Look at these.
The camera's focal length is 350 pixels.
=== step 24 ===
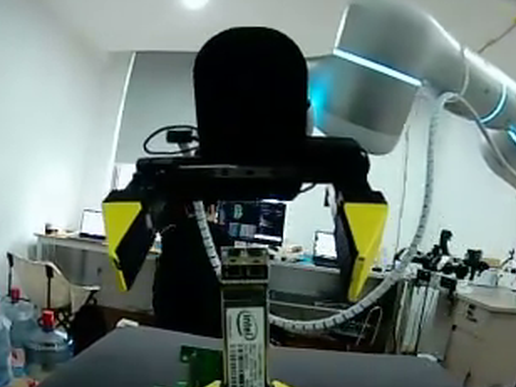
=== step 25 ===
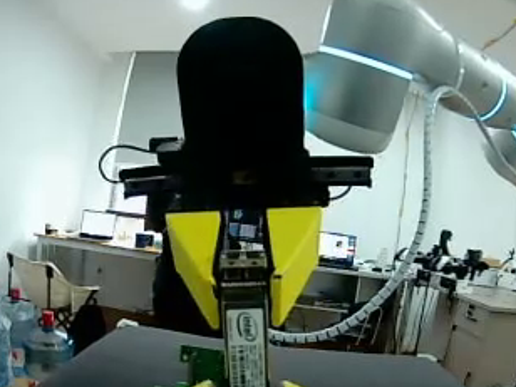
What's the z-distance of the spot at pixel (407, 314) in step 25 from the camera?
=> It's roughly 2.47 meters from the lens.
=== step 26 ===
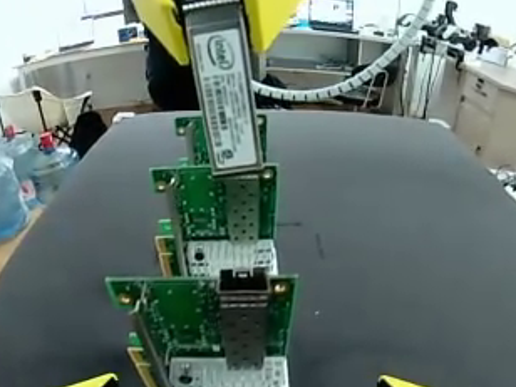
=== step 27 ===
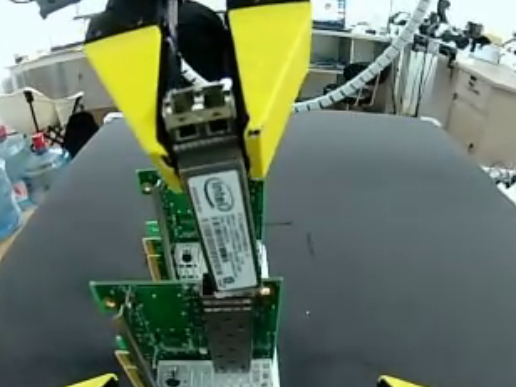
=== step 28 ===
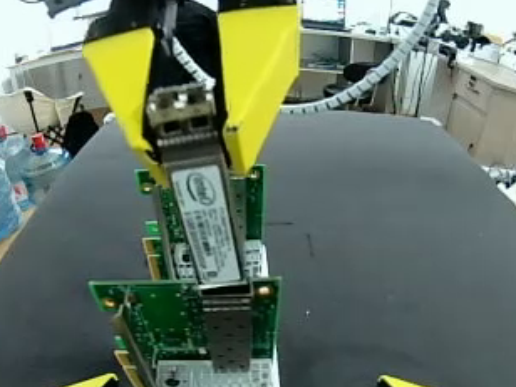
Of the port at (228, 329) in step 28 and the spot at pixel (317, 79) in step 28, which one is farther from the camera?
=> Looks like the spot at pixel (317, 79) in step 28.
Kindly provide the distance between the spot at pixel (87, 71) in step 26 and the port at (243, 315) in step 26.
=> It comes to 3.32 meters.
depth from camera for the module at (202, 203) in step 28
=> The depth is 0.09 meters.
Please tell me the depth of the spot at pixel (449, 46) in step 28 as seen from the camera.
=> 1.83 meters.
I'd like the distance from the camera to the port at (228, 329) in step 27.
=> Its depth is about 0.11 meters.
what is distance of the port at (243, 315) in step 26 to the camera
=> About 0.10 meters.
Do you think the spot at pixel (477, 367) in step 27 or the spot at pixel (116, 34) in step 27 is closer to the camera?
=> It looks like the spot at pixel (116, 34) in step 27 is nearer.
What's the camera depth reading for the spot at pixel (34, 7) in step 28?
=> Roughly 2.26 meters.
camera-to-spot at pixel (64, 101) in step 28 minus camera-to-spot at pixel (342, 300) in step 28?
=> The spot at pixel (64, 101) in step 28 is farther by 1.57 meters.
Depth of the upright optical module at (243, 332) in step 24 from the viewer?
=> Roughly 0.11 meters.
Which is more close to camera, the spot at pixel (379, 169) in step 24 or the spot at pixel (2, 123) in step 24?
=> the spot at pixel (2, 123) in step 24
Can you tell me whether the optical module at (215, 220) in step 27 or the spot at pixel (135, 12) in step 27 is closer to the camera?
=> It's the optical module at (215, 220) in step 27.
